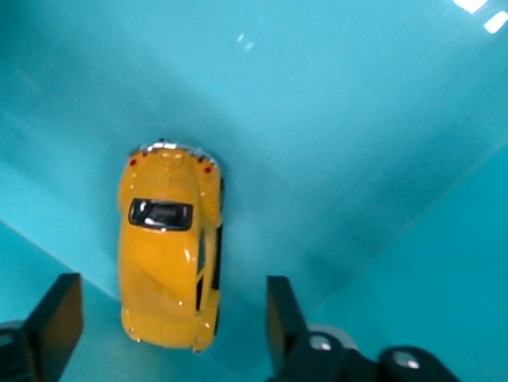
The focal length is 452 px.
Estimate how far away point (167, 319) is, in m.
0.210
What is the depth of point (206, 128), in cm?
21.2
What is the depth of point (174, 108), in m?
0.211
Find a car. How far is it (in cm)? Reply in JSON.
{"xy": [169, 248], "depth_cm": 19.4}
